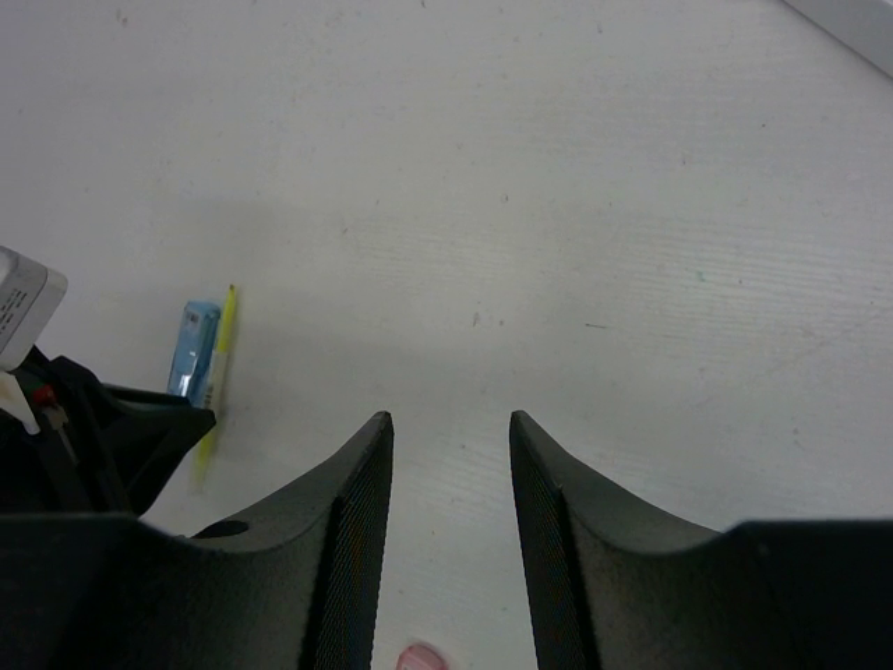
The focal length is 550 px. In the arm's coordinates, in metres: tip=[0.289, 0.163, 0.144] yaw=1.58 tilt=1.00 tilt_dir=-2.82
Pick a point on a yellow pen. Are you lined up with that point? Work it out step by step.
Yellow pen: at (225, 331)
Going straight down, the gripper lands at: (572, 392)
Error right in the picture ≈ -0.228 m
Error up in the picture ≈ 0.036 m
Picture right, in the arm's axes = (cos(yaw), sin(yaw)) = (cos(1.58), sin(1.58)) = (-0.009, 1.000)
Picture up, in the arm's axes = (-sin(yaw), cos(yaw)) = (-1.000, -0.009)
Move = error right * picture right + error up * picture up = -0.228 * (-0.009, 1.000) + 0.036 * (-1.000, -0.009) = (-0.034, -0.228) m
New position = tip + move = (0.289, 0.163) + (-0.034, -0.228) = (0.255, -0.065) m
Distance to move = sqrt((-0.034)^2 + (-0.228)^2) = 0.231 m
Lined up (within 0.02 m)? 0.231 >= 0.02, so no
